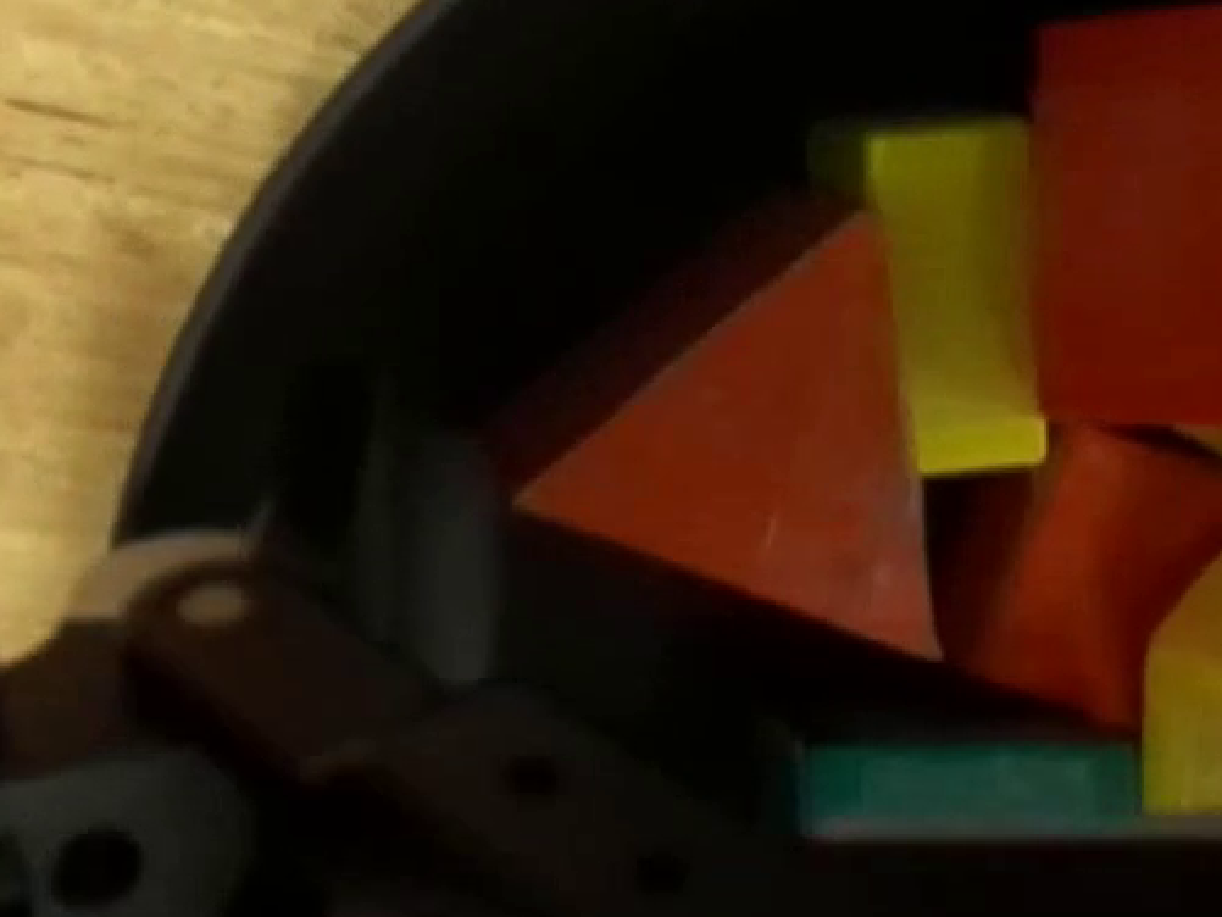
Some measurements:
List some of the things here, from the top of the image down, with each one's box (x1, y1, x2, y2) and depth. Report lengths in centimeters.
1. yellow block: [810, 117, 1046, 476]; 19.2 cm
2. red block: [490, 198, 937, 658]; 17.8 cm

